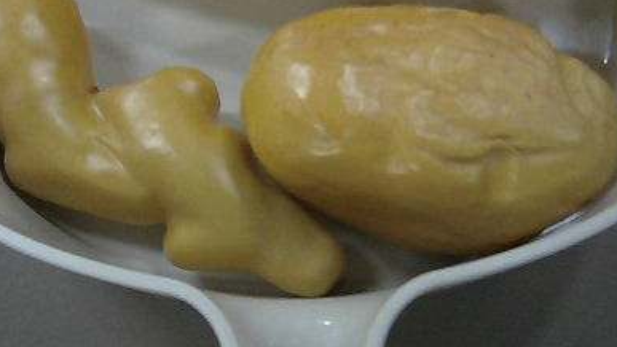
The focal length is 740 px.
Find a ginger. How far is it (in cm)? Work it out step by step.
Position in the image: (133, 153)
Edges: (100, 215), (193, 68)
Apparent span = sqrt((193 - 100)^2 + (215 - 68)^2) = 174 px
True span: about 4.6 cm
Depth = focal length * true span / apparent span = 740 * 4.6 / 174 = 19.6 cm
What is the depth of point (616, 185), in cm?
17.9
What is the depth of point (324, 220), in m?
0.197
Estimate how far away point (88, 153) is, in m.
0.191
